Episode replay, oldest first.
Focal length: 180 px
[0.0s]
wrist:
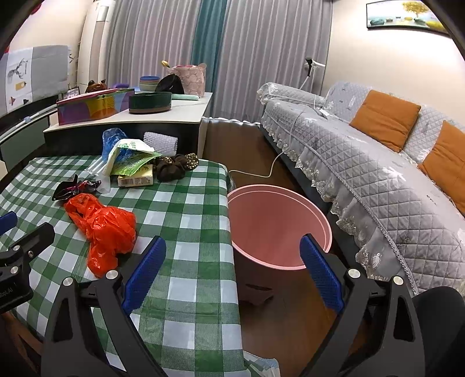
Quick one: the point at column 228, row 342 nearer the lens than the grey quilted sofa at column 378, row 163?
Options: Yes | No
Yes
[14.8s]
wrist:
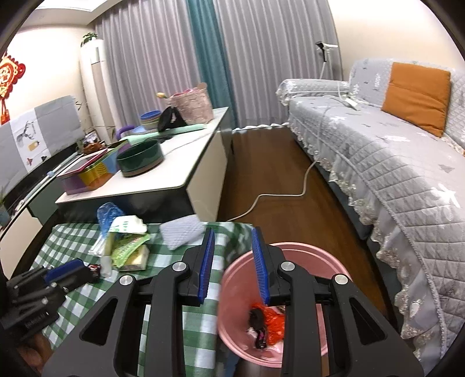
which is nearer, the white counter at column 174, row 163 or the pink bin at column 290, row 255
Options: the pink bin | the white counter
the pink bin
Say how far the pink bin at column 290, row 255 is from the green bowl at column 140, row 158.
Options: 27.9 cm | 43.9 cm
43.9 cm
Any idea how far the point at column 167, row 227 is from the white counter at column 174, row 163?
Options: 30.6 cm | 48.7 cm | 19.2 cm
19.2 cm
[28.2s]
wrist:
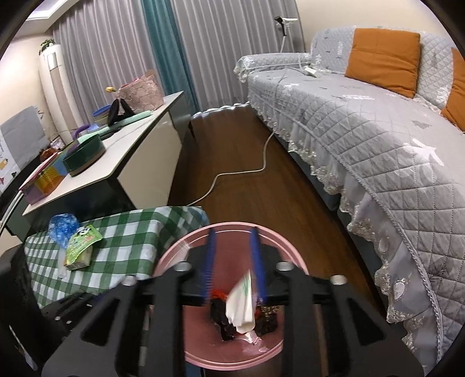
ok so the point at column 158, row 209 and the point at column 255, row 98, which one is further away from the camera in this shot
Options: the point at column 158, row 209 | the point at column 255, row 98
the point at column 255, row 98
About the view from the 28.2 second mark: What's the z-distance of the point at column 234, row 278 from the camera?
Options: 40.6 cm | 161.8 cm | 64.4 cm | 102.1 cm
40.6 cm
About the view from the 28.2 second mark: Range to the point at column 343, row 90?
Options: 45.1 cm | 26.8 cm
45.1 cm
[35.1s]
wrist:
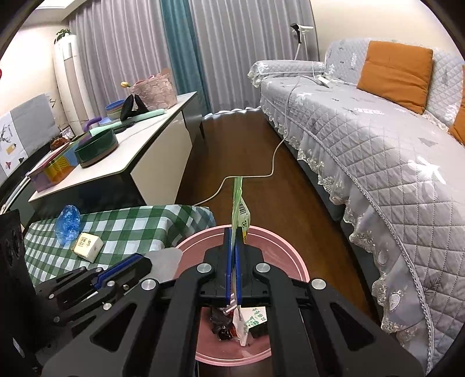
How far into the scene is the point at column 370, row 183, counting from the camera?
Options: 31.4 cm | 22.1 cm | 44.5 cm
31.4 cm
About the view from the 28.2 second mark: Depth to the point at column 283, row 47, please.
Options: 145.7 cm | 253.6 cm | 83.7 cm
145.7 cm
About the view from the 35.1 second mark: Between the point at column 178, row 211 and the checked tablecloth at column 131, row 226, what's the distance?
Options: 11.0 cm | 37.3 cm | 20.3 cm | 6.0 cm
11.0 cm
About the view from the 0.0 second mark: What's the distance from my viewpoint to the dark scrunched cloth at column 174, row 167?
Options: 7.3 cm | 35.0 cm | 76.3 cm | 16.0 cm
35.0 cm
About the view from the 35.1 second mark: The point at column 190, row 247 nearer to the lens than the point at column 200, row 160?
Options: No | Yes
Yes
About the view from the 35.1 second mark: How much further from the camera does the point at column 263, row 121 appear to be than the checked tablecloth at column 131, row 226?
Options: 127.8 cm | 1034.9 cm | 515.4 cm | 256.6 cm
127.8 cm
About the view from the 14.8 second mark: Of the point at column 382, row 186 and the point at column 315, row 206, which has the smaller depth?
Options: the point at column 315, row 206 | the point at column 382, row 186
the point at column 382, row 186
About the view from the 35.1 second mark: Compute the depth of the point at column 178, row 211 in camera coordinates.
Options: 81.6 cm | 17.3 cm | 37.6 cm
37.6 cm
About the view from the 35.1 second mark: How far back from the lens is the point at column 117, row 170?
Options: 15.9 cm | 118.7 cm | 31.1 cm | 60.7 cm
31.1 cm
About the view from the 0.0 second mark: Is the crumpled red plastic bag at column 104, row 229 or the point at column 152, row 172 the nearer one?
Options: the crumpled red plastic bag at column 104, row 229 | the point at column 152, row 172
the crumpled red plastic bag at column 104, row 229
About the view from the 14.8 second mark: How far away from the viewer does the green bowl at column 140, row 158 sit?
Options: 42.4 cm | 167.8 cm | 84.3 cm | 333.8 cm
42.4 cm
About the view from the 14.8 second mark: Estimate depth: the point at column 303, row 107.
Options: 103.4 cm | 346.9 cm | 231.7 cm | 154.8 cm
103.4 cm
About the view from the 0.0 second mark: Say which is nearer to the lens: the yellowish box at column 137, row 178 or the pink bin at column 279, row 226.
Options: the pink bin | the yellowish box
the yellowish box
